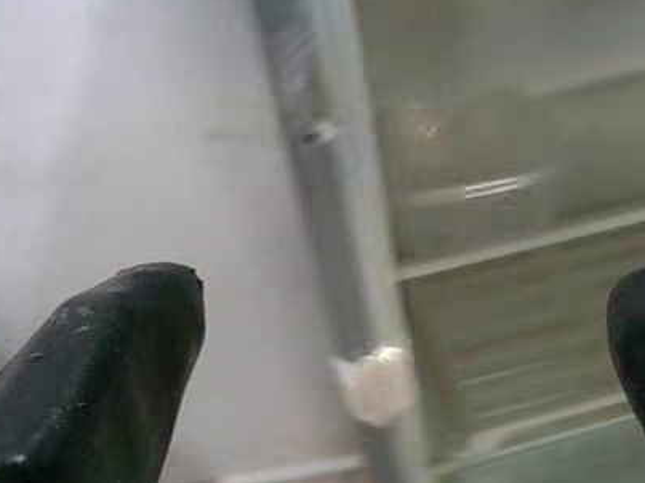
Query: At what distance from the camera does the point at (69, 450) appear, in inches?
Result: 2.5
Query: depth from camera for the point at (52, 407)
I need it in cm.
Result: 6.3
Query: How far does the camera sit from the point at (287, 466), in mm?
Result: 987
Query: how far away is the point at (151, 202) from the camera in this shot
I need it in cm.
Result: 77.3
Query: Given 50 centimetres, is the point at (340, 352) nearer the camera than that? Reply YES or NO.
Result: YES
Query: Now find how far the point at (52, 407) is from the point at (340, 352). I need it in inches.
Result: 10.6
